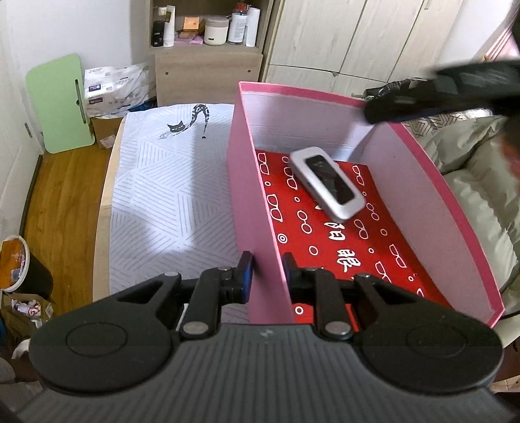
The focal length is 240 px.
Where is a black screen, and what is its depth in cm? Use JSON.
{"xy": [327, 185], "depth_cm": 27.0}
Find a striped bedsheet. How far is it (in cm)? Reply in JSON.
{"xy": [169, 195], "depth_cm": 25.6}
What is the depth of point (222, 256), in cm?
22.8
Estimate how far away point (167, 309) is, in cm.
7.4
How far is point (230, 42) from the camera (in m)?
0.916
